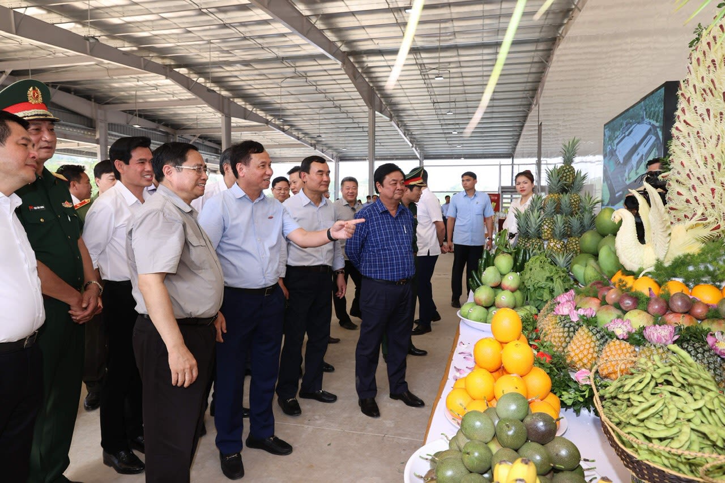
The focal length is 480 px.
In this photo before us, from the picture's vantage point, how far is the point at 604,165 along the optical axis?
16.9 ft

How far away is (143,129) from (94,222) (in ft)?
55.5

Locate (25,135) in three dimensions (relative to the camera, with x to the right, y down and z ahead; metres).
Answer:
(-1.16, -0.36, 1.66)

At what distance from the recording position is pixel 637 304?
1.74 m

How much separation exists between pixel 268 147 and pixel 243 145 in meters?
19.1

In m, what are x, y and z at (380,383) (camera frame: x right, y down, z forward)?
(0.14, 1.13, 3.82)

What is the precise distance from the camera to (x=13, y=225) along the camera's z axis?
1.66m

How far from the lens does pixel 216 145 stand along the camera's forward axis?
22.2 metres

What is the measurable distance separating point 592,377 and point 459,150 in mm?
23241

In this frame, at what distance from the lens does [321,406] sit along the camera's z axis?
11.3 ft

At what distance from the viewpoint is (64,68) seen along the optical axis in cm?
1141

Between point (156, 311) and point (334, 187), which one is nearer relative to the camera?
point (156, 311)

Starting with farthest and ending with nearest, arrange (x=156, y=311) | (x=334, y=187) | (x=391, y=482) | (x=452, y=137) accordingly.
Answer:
(x=334, y=187), (x=452, y=137), (x=391, y=482), (x=156, y=311)

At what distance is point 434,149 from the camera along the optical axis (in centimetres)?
2352

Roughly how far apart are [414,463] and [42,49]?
1168 centimetres

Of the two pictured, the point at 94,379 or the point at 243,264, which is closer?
the point at 243,264

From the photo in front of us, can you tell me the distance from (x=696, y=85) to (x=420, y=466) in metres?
1.62

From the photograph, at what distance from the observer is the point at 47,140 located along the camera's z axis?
2.18 meters

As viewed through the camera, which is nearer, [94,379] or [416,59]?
[94,379]

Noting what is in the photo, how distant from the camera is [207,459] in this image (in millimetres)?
2715

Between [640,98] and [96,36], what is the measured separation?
9.67 m

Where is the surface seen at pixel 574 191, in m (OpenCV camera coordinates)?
(1.57, -0.37, 3.59)

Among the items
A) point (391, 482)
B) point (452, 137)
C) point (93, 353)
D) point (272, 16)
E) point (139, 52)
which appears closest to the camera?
point (391, 482)
